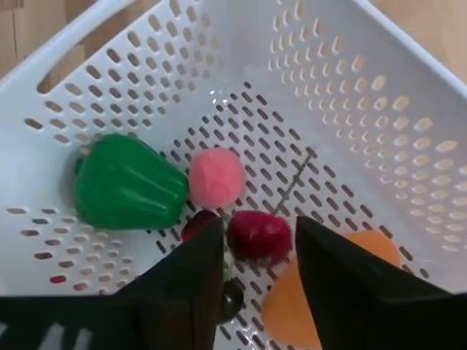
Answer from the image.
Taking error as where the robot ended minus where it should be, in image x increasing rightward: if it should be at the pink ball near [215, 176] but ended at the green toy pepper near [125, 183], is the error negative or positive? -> negative
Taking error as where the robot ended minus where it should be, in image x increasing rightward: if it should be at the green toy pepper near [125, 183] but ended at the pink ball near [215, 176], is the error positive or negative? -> positive
